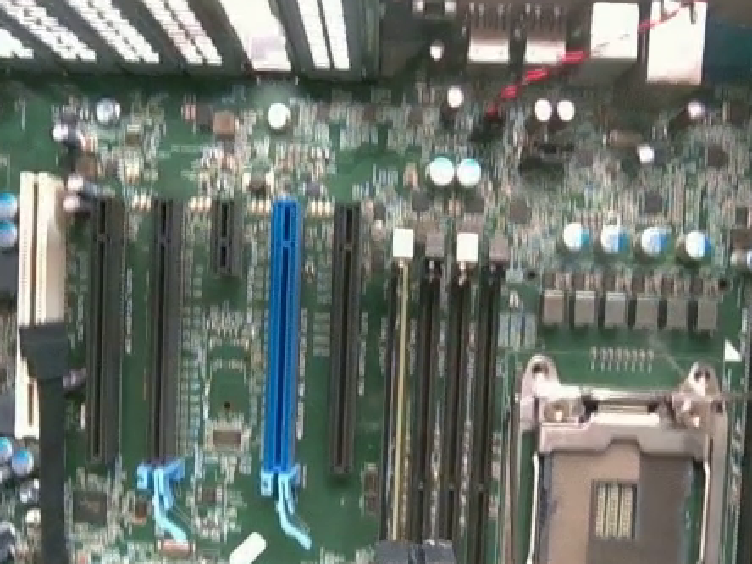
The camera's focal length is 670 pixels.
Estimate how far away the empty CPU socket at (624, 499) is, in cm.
23.5
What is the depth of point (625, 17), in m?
0.199
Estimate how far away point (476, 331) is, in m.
0.229
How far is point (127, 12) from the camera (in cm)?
18.1
